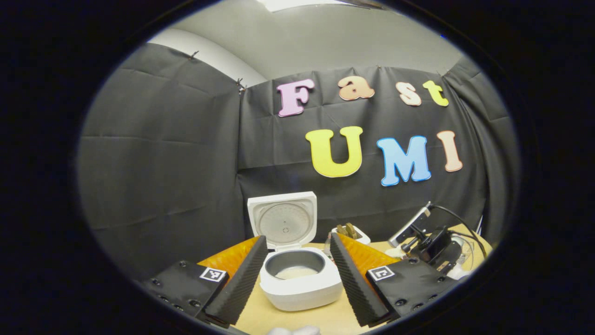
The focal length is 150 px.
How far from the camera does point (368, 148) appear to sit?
2.820ft

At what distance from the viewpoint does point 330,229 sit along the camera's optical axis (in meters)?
0.914

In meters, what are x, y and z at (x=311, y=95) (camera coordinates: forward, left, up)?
(1.006, -0.105, 0.647)

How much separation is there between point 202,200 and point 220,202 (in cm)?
14.1

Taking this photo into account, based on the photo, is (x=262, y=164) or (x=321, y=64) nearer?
(x=262, y=164)

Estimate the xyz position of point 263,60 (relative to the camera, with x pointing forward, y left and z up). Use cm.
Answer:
(192.1, 61.2, 222.0)

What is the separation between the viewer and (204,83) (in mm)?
768

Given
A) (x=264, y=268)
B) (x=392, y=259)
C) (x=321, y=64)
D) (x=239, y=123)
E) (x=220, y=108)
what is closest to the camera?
(x=392, y=259)

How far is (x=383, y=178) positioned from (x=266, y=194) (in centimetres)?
80.8

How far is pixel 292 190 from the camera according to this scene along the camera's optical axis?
3.252 ft

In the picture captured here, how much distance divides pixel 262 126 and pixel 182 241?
1.058 m

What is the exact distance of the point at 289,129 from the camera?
3.383 feet

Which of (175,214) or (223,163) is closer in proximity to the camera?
(175,214)

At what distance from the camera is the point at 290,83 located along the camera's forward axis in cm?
105.7

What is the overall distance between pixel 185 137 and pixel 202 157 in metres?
0.185

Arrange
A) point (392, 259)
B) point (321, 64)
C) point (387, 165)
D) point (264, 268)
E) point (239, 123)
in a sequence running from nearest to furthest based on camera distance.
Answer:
1. point (392, 259)
2. point (264, 268)
3. point (387, 165)
4. point (239, 123)
5. point (321, 64)

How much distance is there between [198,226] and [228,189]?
379 millimetres

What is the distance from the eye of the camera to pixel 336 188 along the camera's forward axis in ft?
3.000

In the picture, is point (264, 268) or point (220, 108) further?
point (220, 108)

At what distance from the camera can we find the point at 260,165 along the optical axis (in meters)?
1.057

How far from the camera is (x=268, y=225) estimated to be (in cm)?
56.7

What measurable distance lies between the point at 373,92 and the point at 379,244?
3.879 feet

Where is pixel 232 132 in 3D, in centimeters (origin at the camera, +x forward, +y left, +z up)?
(106.3, 51.7, 32.8)
